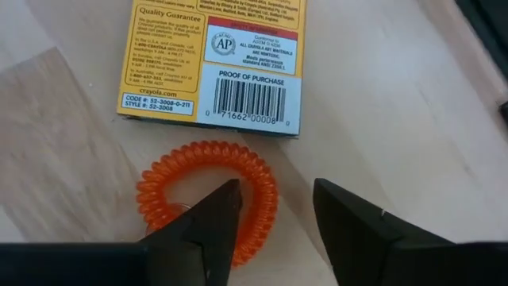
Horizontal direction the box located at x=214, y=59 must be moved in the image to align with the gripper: right.
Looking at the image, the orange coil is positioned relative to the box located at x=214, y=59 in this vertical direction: down.
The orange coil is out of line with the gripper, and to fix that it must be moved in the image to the right.
